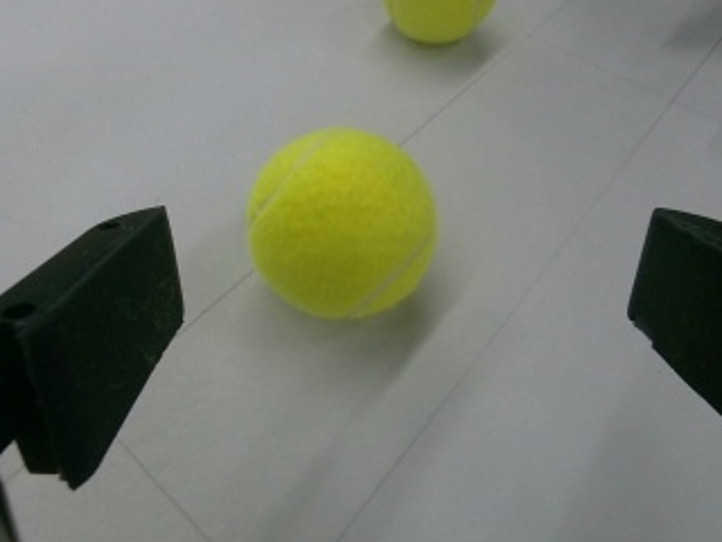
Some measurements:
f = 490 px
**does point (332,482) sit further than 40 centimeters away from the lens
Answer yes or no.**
no

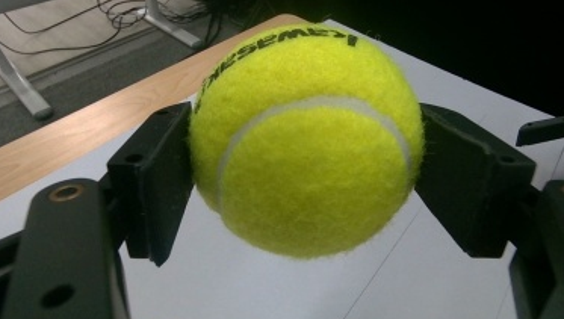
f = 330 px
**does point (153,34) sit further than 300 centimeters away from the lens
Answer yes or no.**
no

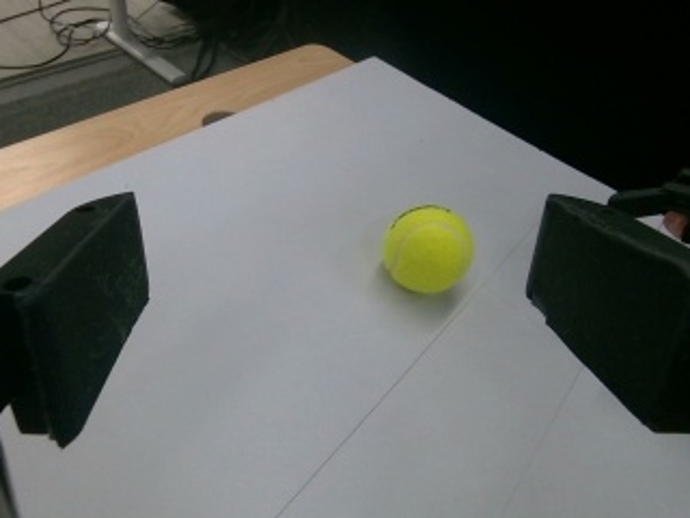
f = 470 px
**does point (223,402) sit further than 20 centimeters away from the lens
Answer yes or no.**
yes

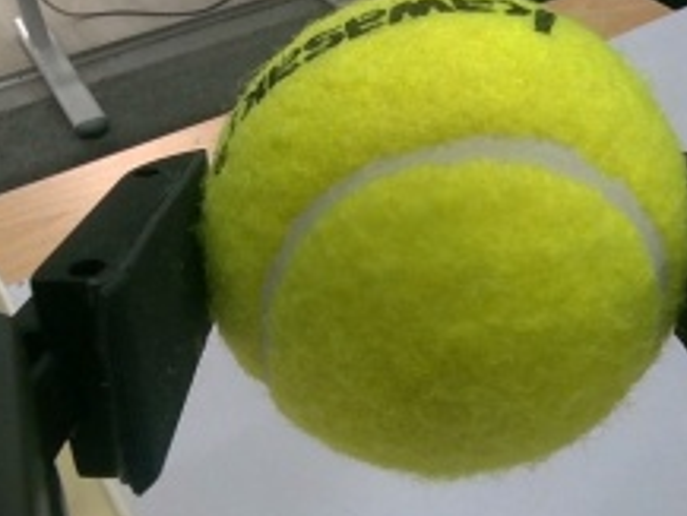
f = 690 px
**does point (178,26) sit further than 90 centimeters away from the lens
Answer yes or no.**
yes

